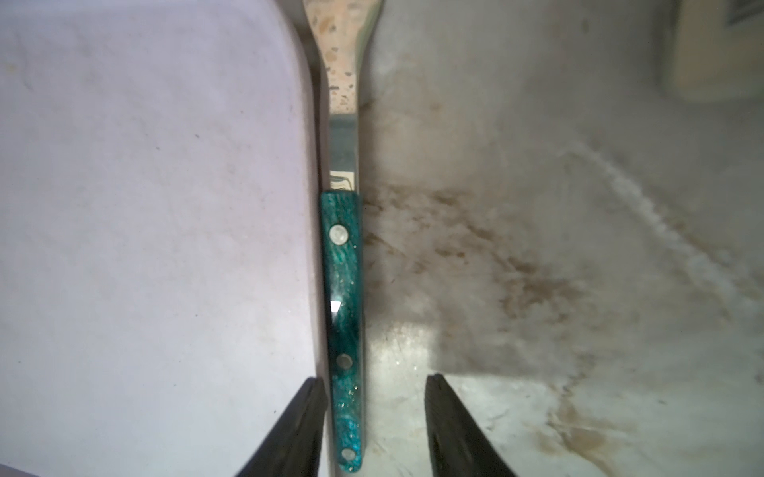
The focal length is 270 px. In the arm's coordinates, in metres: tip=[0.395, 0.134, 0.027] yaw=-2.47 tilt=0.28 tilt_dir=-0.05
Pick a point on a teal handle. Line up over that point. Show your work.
Teal handle: pixel (340, 202)
Going straight down, the gripper lands at: (385, 365)
Error right in the image ≈ -0.011 m
Error up in the image ≈ 0.063 m
Image right, in the arm's axes = (cos(yaw), sin(yaw)) = (cos(-2.47), sin(-2.47)) = (-0.783, -0.622)
Image up, in the arm's axes = (-sin(yaw), cos(yaw)) = (0.622, -0.783)
Move = error right × image right + error up × image up = -0.011 × (-0.783, -0.622) + 0.063 × (0.622, -0.783) = (0.048, -0.042) m
Goal = tip + move = (0.395, 0.134) + (0.048, -0.042) = (0.443, 0.092) m
Distance to move = √(0.048² + (-0.042)²) = 0.064 m
Lined up to begin with (within 0.02 m)? 0.064 ≥ 0.02, so no
